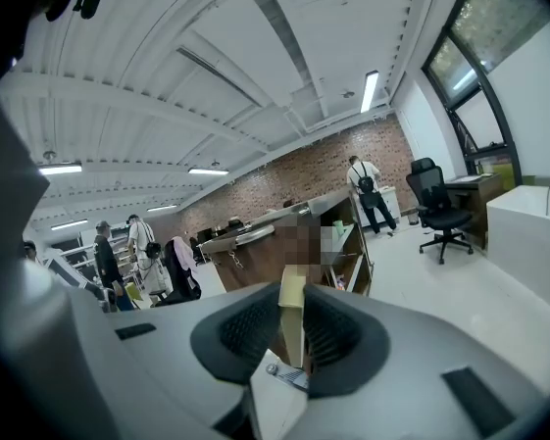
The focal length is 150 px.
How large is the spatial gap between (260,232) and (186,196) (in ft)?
17.277

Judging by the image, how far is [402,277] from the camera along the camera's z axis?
1.168 metres

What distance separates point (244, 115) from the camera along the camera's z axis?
7.520 feet

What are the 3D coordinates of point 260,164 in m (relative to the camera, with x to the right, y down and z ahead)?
(-0.458, -1.656, 4.212)

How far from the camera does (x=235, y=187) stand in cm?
490.1

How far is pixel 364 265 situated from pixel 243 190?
14.153 feet

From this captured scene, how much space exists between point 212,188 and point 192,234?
5.805 feet

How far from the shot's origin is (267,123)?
2.872 metres

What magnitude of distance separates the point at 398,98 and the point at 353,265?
11.726 feet

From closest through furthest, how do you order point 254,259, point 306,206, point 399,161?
point 254,259, point 306,206, point 399,161

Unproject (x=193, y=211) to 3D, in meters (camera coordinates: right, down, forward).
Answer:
(-2.842, -0.277, 4.882)

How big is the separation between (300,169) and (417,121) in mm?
2917

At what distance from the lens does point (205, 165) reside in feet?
12.678

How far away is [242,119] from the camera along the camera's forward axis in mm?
2399

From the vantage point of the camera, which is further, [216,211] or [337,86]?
[216,211]

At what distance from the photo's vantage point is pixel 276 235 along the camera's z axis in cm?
43.9

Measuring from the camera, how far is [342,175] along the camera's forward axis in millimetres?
3239

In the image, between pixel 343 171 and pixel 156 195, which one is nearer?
pixel 343 171

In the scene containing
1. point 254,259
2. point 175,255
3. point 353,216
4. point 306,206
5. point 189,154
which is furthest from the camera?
point 189,154

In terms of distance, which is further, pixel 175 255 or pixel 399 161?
pixel 399 161

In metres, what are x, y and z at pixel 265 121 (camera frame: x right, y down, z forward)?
(-0.246, -2.071, 2.728)

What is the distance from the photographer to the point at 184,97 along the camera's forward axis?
59.54 inches

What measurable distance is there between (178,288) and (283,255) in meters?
1.830
